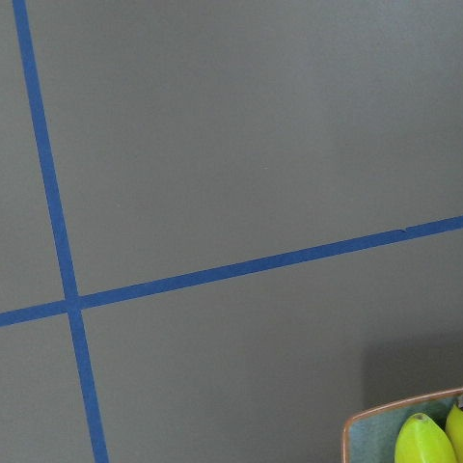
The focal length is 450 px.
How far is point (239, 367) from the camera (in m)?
0.35
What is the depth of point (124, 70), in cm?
36.0
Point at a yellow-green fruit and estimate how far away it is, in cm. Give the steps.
Location: (423, 443)
Edge pixels: (397, 437), (448, 437)
Size in pixels = 448 − 397 = 51 px
Physical size ≈ 3.2 cm
Distance from the camera = focal length × physical size ÷ size in pixels = 450 × 3.2 ÷ 51 = 28.2 cm
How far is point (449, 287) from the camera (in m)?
0.37
